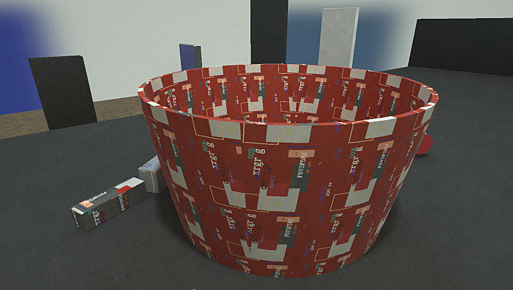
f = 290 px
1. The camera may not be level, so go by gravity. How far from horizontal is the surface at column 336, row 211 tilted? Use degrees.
81
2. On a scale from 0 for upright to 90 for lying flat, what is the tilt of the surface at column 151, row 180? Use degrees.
0
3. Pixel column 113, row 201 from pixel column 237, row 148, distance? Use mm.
187
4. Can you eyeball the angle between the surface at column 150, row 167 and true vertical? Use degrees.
89
